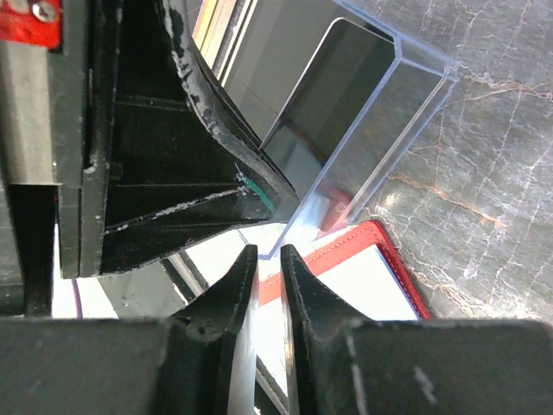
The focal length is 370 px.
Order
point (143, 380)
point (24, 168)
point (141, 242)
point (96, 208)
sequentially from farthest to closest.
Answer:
point (141, 242) > point (96, 208) > point (24, 168) > point (143, 380)

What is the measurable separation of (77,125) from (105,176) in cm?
2.0

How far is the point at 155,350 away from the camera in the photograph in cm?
3.2

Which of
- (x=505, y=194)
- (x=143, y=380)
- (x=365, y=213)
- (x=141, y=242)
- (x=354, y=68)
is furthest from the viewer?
(x=365, y=213)

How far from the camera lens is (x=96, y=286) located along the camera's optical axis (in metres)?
0.416

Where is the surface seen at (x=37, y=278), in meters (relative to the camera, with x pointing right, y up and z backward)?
(-0.058, -0.017, -0.090)

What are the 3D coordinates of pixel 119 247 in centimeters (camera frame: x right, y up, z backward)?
(-4.8, -1.2, -11.3)

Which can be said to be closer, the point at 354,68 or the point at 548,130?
the point at 548,130

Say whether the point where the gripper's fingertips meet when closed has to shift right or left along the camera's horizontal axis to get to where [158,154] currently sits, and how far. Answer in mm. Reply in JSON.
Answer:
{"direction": "left", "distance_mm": 29}

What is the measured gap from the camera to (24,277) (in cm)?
8.3

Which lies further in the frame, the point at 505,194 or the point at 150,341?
the point at 505,194

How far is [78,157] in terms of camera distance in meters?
0.064

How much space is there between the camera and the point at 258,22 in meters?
0.212

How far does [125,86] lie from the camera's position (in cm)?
7.3

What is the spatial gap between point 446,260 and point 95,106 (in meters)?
0.151

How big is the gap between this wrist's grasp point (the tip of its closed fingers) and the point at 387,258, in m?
0.063

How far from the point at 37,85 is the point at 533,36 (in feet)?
0.504

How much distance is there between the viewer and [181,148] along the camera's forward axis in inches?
3.95

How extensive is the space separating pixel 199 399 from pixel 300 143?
159 mm

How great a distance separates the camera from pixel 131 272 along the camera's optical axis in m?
0.354

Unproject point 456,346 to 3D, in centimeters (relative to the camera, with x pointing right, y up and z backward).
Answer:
(1.6, -1.2, -3.2)

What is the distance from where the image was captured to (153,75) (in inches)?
2.95

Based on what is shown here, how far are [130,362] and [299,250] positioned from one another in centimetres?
18.7

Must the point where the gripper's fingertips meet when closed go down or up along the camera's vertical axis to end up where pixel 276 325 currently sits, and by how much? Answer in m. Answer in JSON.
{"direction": "down", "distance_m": 0.058}

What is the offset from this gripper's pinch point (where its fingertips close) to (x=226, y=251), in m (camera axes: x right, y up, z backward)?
(-0.033, -0.013, -0.113)

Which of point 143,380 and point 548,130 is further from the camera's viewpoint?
point 548,130

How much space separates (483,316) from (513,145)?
0.233 feet
